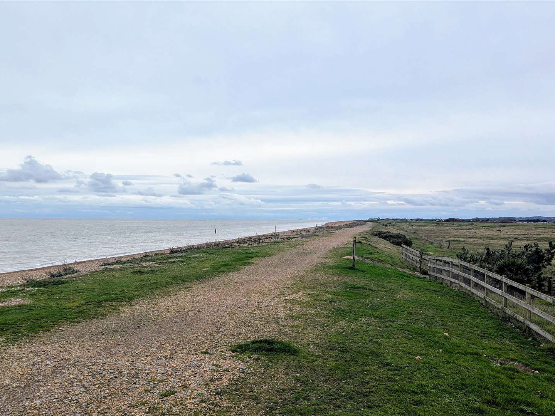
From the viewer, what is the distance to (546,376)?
676cm

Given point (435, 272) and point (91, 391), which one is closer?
point (91, 391)

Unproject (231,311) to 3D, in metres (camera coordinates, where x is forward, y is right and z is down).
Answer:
(11.44, -1.39, 3.25)

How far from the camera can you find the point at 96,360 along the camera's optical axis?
767 centimetres

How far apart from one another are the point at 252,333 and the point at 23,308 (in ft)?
27.3

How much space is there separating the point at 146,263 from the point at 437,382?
860 inches

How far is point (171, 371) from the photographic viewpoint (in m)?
6.96

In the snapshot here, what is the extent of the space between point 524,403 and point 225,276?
1428cm

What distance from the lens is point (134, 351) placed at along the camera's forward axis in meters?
8.18

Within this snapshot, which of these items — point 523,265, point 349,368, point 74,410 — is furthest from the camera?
point 523,265

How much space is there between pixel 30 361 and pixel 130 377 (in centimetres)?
256

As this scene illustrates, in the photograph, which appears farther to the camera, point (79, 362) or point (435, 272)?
point (435, 272)

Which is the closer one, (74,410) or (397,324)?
(74,410)

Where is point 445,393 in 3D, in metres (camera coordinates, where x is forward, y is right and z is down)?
(6.00, 2.88, 3.19)

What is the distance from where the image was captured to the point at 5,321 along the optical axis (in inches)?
427

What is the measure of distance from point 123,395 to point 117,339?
3.34m

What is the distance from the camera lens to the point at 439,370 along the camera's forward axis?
6.92 m

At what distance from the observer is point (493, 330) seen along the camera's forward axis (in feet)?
32.1

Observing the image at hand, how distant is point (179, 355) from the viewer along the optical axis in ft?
25.6

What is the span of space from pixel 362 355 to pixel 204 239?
58.7 meters

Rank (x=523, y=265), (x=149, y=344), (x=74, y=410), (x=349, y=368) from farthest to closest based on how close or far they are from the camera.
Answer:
(x=523, y=265)
(x=149, y=344)
(x=349, y=368)
(x=74, y=410)

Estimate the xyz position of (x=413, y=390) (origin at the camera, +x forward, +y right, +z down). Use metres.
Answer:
(6.09, 2.35, 3.16)

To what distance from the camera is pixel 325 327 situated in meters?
9.66
